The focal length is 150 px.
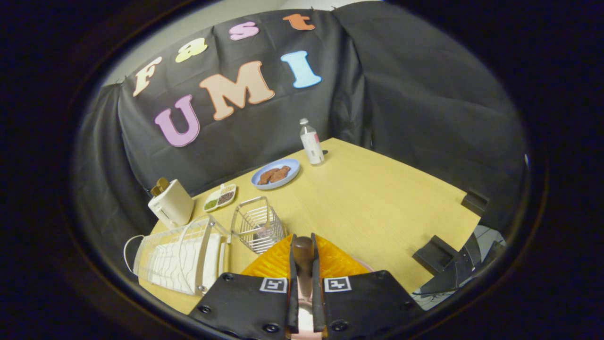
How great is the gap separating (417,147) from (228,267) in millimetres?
1003

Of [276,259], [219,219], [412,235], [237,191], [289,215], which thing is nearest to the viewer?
[276,259]

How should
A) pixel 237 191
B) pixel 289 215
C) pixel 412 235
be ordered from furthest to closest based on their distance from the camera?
pixel 237 191
pixel 289 215
pixel 412 235

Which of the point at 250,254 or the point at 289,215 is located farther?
the point at 289,215

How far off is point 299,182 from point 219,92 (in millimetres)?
721

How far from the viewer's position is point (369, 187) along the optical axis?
0.39 meters

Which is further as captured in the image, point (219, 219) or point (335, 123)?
point (335, 123)

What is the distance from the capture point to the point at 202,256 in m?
0.22

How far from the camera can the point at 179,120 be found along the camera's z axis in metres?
0.62

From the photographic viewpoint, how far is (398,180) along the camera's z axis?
0.37 m

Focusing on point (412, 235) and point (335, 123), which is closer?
point (412, 235)

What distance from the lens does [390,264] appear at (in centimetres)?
19.0

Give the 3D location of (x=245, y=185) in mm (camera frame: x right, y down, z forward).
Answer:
(-249, 47, 620)

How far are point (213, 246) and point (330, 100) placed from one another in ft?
3.09

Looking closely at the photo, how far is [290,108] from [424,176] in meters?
0.75

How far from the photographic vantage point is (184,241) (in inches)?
13.86

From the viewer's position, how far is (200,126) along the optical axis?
2.245 feet

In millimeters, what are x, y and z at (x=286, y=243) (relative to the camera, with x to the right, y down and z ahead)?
(-16, 68, 124)

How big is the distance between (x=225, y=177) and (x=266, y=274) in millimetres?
904

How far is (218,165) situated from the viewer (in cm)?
81.5

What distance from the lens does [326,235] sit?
0.30 meters

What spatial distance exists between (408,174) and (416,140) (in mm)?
483

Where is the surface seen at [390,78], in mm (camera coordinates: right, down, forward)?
(488, -643, 605)
